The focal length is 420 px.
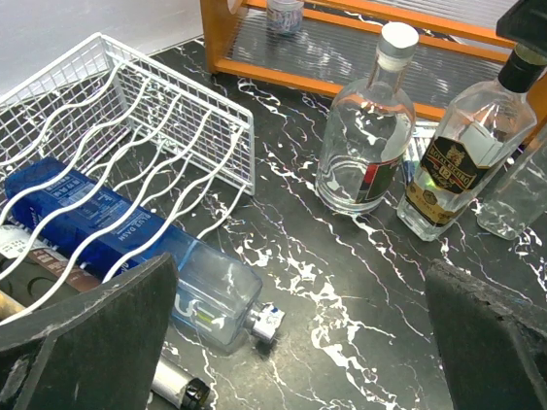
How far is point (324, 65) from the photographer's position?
0.673 meters

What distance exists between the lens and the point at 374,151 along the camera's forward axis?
0.423 metres

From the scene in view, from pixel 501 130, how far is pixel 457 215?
0.437 feet

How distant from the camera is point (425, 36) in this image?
705 mm

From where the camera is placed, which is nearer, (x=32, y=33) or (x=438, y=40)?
(x=32, y=33)

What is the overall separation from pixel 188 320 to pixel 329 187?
0.218 metres

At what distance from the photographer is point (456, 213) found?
0.458 m

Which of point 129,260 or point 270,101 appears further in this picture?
point 270,101

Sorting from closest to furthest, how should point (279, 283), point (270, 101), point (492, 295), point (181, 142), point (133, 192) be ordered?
point (492, 295)
point (279, 283)
point (133, 192)
point (181, 142)
point (270, 101)

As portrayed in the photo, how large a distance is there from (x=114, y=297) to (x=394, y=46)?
322 millimetres

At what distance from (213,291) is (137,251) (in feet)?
0.256

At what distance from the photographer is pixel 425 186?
0.453 metres

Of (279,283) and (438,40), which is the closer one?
(279,283)

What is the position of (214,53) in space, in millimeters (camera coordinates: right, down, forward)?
(-84, -217, 617)

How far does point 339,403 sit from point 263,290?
0.141 metres

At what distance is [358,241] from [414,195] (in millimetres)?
87

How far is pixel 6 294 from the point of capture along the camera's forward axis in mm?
384

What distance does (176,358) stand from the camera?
0.430 m

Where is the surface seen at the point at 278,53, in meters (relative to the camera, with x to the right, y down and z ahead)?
(0.009, -0.243, 0.683)

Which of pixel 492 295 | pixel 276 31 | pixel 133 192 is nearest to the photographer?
pixel 492 295

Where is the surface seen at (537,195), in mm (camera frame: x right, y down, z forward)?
(292, -10, 442)

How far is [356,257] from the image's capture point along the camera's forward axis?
19.59 inches

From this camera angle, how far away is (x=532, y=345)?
0.245 ft
